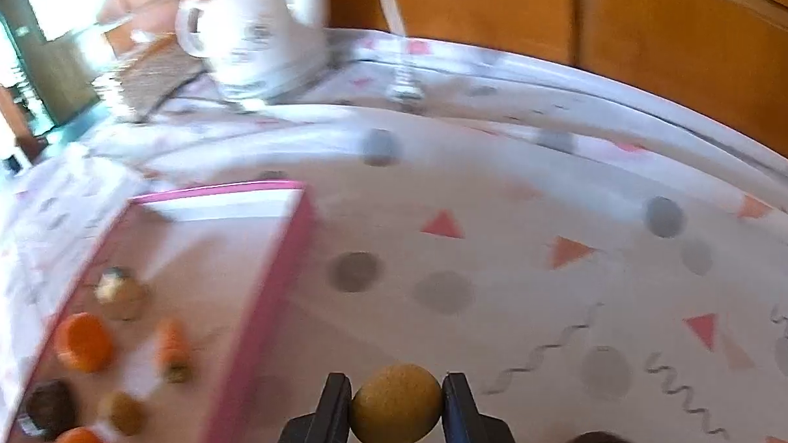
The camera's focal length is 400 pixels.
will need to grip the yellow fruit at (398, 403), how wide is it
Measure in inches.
About 1.1 inches

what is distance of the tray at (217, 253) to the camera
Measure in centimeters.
About 26.6 centimeters

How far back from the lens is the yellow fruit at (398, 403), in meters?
About 0.104 meters

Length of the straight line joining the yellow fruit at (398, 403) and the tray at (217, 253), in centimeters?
About 21.3 centimeters

